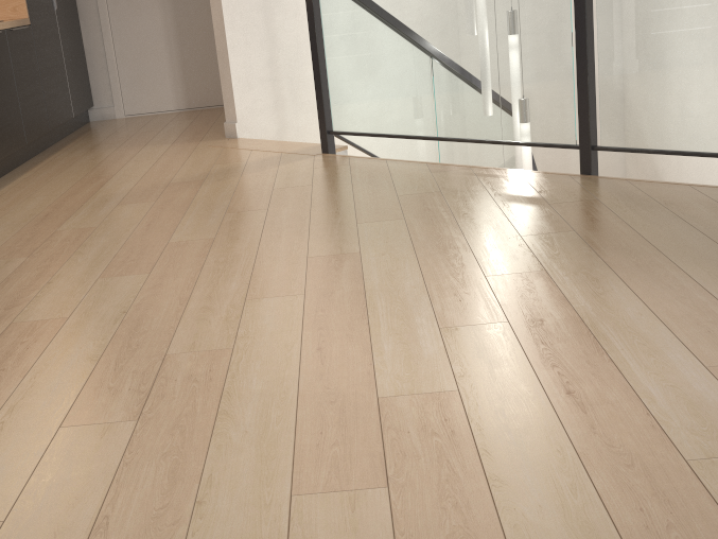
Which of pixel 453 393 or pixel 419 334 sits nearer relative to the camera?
pixel 453 393

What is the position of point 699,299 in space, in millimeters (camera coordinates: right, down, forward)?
(881, 77, 2494)

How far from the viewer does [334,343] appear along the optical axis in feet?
7.99

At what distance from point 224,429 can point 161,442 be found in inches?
5.3

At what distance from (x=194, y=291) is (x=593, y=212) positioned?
1.44 metres

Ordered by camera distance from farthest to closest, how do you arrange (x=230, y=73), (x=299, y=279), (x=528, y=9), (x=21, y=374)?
(x=230, y=73) → (x=528, y=9) → (x=299, y=279) → (x=21, y=374)

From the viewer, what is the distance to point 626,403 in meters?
1.98

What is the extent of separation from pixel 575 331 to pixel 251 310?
92cm

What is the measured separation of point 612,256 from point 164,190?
233 centimetres

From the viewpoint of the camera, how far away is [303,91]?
238 inches

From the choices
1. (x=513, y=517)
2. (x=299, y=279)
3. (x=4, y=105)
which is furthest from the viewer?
(x=4, y=105)

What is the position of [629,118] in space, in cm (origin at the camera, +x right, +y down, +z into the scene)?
(106, -60, 374)

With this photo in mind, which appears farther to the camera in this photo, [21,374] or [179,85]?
[179,85]

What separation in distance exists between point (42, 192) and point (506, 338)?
311 cm

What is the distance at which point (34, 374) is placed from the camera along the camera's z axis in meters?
2.42

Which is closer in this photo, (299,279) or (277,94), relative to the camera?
(299,279)

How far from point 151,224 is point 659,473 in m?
2.59

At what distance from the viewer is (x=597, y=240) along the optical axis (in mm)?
3059

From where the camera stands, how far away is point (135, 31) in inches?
277

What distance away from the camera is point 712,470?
5.63ft

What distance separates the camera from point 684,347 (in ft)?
7.29

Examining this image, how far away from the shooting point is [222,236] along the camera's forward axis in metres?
3.55

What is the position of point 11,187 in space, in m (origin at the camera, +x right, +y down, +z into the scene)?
(-1.86, -0.44, 4.93)
